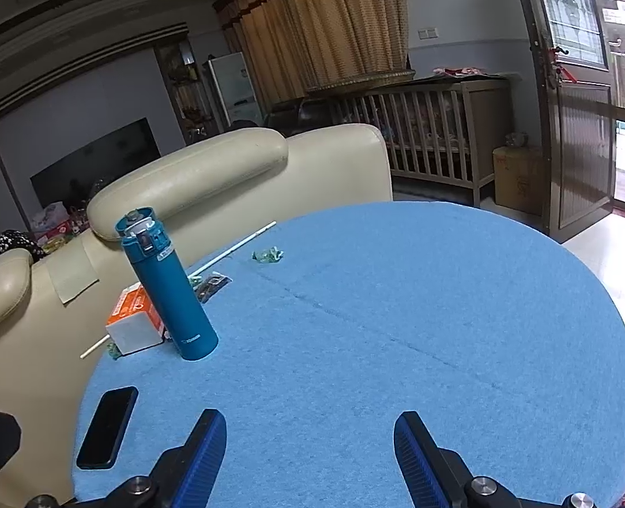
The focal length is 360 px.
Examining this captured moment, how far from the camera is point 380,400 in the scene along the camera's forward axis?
1.158 ft

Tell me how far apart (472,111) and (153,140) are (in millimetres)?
3655

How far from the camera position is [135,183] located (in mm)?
739

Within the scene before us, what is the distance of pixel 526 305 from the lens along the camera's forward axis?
424 mm

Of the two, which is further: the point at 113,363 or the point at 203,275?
the point at 203,275

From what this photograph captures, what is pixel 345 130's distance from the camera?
1.064 m

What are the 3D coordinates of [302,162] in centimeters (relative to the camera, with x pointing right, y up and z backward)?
(-2.5, 25.3, -95.8)

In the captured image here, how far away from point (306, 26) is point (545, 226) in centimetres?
302.5

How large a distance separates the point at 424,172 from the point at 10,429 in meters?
2.467

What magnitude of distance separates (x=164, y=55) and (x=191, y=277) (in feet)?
14.858

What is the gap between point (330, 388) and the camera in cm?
38.6

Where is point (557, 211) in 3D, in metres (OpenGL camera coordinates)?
(1.231, 0.275, -1.490)

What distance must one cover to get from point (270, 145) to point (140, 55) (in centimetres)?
424.2

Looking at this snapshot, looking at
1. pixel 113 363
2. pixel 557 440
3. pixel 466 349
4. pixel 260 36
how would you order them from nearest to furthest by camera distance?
pixel 557 440, pixel 466 349, pixel 113 363, pixel 260 36

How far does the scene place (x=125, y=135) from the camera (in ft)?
12.398

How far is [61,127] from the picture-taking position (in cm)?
333.9

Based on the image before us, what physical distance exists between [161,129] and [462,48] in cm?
359.4

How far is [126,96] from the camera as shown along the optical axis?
375.6 centimetres

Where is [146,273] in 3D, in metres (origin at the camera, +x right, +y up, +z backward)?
(-0.218, -0.019, -0.431)

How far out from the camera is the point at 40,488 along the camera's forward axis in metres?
0.652

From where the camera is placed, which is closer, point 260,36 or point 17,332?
point 17,332

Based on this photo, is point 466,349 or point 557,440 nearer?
point 557,440

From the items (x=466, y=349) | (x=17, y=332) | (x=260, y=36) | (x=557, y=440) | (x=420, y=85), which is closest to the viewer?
(x=557, y=440)
